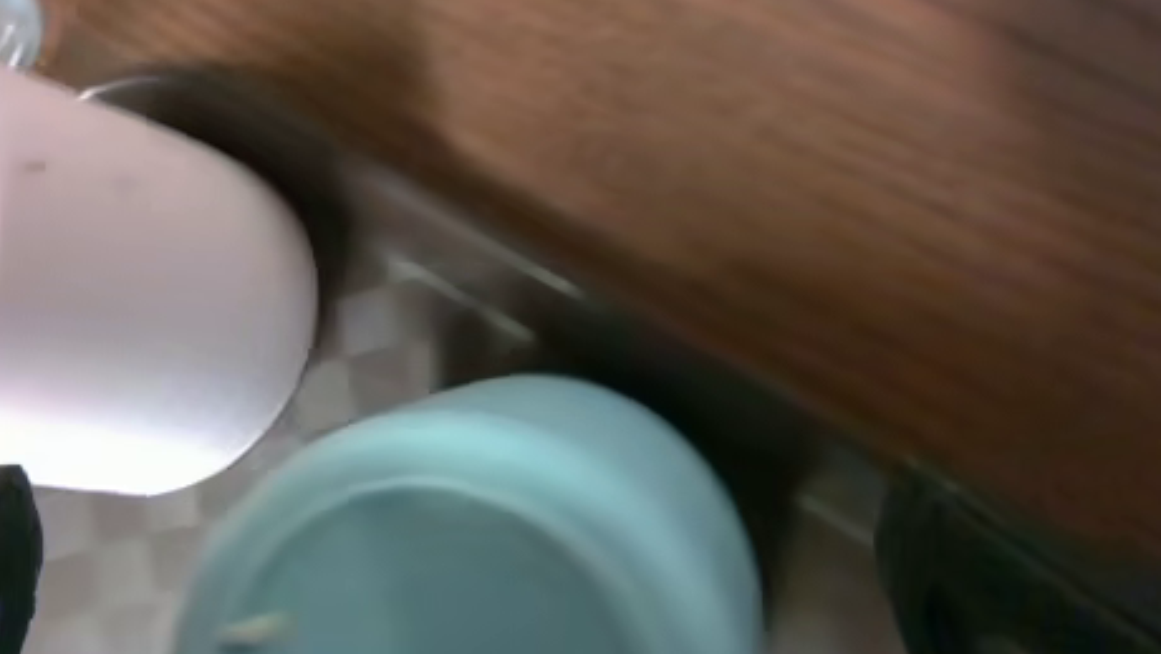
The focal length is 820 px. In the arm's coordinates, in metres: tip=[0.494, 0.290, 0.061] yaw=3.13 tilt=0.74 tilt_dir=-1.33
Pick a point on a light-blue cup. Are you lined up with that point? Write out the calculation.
Light-blue cup: pixel (470, 541)
Going straight down, the gripper lands at: (460, 534)
Offset right in the picture ≈ 0.005 m
Offset up in the picture ≈ 0.001 m
Picture right, in the arm's axes = (cos(yaw), sin(yaw)) = (cos(3.13), sin(3.13)) = (-1.000, 0.012)
Picture up, in the arm's axes = (-sin(yaw), cos(yaw)) = (-0.012, -1.000)
Move = offset right · picture right + offset up · picture up = 0.005 · (-1.000, 0.012) + 0.001 · (-0.012, -1.000) = (-0.005, -0.001) m
Target = tip + move = (0.494, 0.290) + (-0.005, -0.001) = (0.489, 0.289) m
Distance to move = √((-0.005)² + (-0.001)²) = 0.005 m
Lined up (within 0.02 m)? 0.005 < 0.02, so yes
